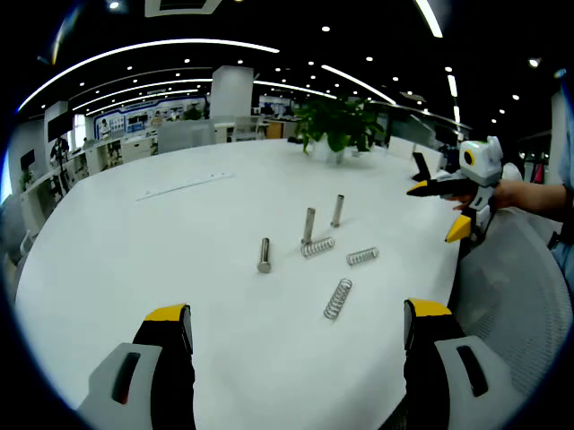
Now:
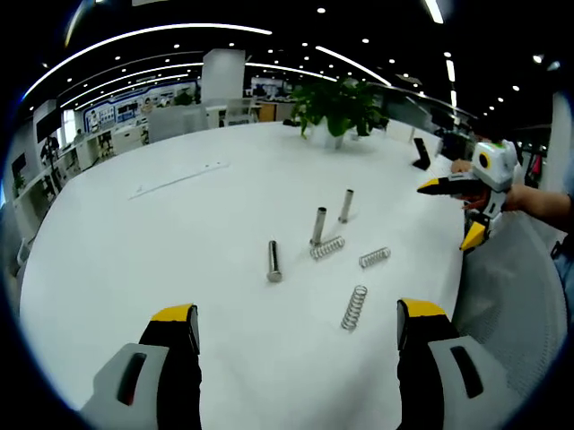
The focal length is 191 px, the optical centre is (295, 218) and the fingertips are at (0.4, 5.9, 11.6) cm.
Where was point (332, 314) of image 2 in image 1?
[316, 304]
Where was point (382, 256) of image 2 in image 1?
[370, 255]
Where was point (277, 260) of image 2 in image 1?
[268, 255]
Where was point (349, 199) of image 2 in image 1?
[340, 204]
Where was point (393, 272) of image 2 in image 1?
[381, 270]
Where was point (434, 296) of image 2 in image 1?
[423, 293]
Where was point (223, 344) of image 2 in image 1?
[215, 339]
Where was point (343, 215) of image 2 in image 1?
[335, 220]
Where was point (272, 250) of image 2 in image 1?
[265, 246]
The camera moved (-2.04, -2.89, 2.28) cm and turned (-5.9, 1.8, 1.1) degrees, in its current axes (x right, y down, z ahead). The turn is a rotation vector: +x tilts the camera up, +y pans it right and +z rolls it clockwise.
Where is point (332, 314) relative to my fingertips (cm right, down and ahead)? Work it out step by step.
Same point in image 1: (316, 304)
Lens distortion: too large to triangulate
Estimated depth ≈ 18.4 cm
Right of the camera ≈ 4.0 cm
Down from the camera ≈ 10.4 cm
Offset = (right, down, depth) - fingertips = (4.0, 10.4, 18.4) - (0.4, 5.9, 11.6) = (3.6, 4.5, 6.8) cm
Between the fingers? no
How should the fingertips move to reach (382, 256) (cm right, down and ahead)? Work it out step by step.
Same point in image 1: (370, 255)
Lens distortion: small
Without the rotation = (370, 255) rotated by (5.9, -1.8, -1.1) degrees = (363, 233)
Parallax in y = 233 - 256 = -23 px
Pixels from centre = 233 - 218 = 15 px
Depth = (focal length × move down - pixels from centre × move ahead) / parallax = (191 × (-2.89) - 15 × 2.28) / (-23) = (-551.99 - 34.2) / (-23) = -586.19 / (-23) = 25.5 cm
Right of the camera ≈ 12.8 cm
Down from the camera ≈ 5.6 cm
Offset = (right, down, depth) - fingertips = (12.8, 5.6, 25.5) - (0.4, 5.9, 11.6) = (12.4, -0.3, 13.9) cm
Between the fingers? no
